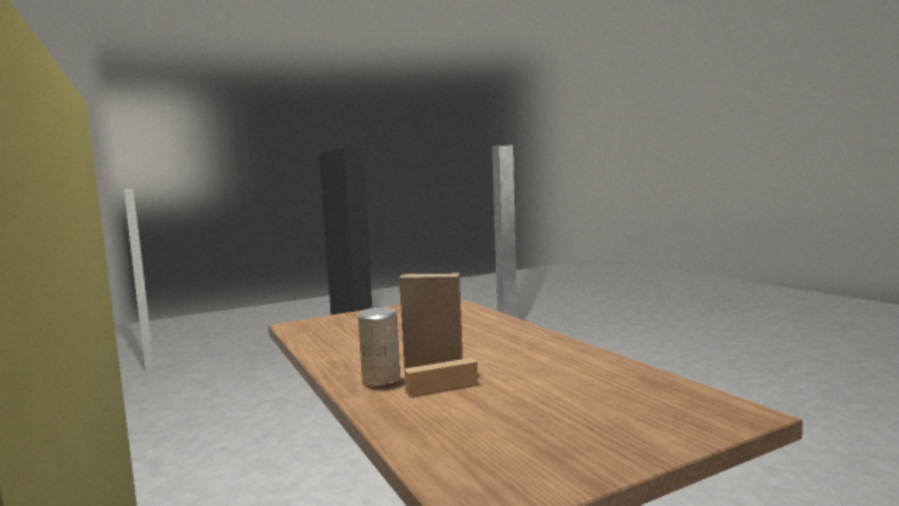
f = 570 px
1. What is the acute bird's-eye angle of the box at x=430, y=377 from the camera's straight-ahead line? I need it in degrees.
70 degrees
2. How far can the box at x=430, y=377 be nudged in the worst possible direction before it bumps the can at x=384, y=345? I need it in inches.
1.5 inches
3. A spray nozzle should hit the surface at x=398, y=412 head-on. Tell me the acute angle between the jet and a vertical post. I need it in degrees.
0 degrees
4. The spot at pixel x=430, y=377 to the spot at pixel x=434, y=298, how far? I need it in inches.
5.3 inches
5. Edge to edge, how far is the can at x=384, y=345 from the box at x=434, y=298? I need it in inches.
0.4 inches
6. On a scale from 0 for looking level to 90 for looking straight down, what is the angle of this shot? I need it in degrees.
8 degrees
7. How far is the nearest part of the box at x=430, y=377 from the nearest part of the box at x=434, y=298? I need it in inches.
1.0 inches
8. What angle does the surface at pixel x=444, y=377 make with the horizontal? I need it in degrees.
90 degrees
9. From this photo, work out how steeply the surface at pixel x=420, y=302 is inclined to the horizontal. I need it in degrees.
90 degrees
